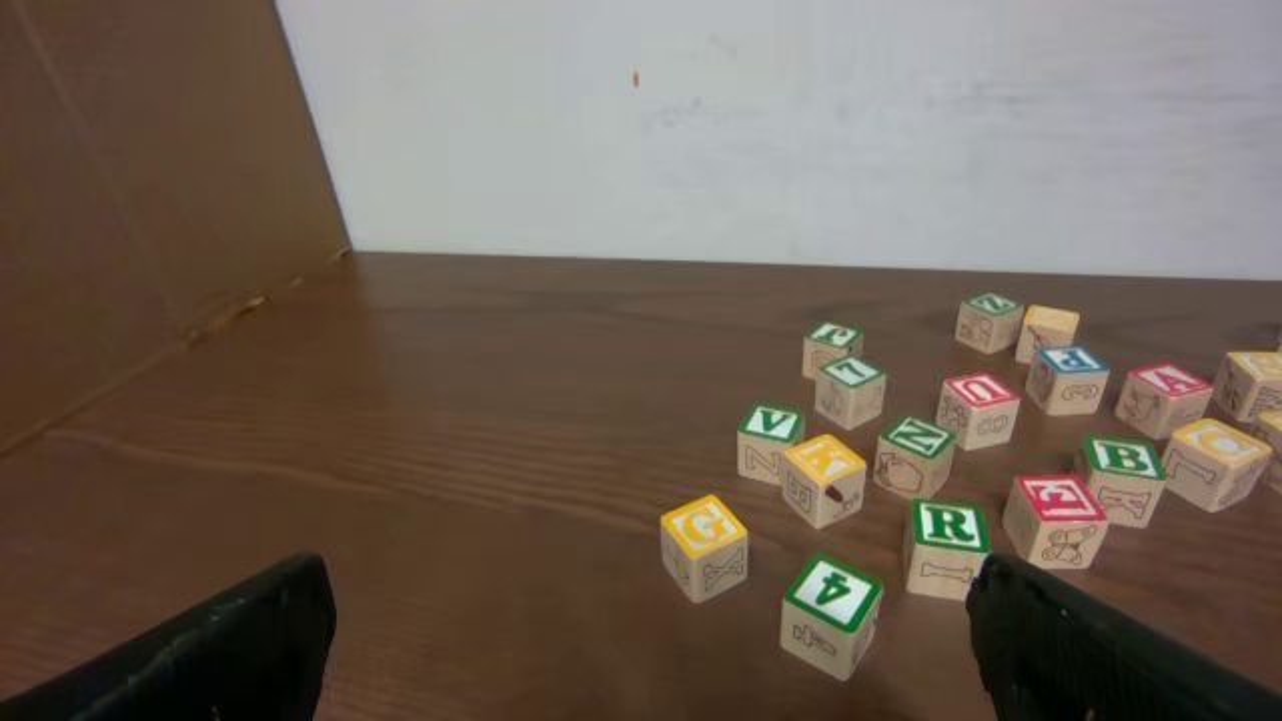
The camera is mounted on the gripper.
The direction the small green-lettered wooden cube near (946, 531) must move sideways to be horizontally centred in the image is left.
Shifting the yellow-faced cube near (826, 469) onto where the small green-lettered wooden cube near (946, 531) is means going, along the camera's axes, 4.1 centimeters to the right, 2.1 centimeters down and 3.9 centimeters back.
